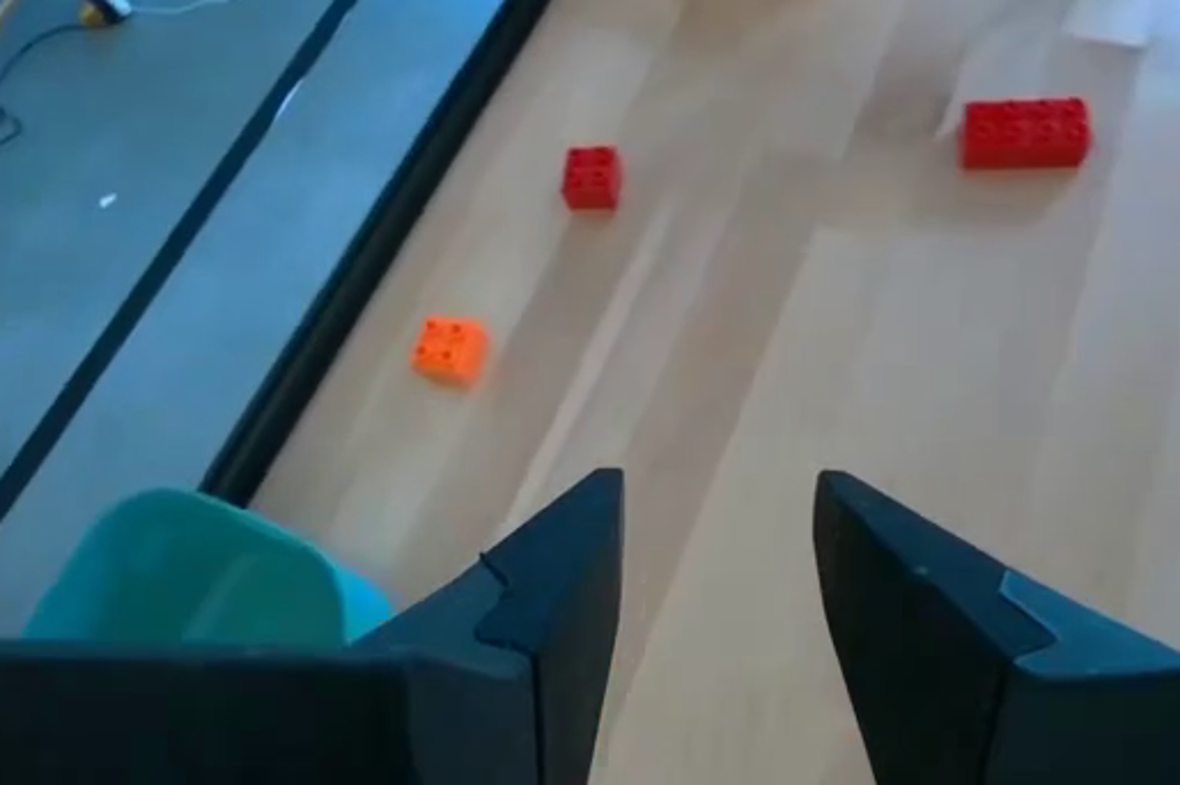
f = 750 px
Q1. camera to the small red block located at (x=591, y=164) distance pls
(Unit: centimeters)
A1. 45.2 cm

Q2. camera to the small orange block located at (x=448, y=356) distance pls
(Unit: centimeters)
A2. 41.7 cm

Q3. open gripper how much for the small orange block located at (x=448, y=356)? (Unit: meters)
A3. 0.037 m

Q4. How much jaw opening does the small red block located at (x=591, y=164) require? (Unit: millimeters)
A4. 35 mm

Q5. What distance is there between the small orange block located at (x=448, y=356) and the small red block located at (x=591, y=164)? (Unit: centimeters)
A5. 14.6 cm

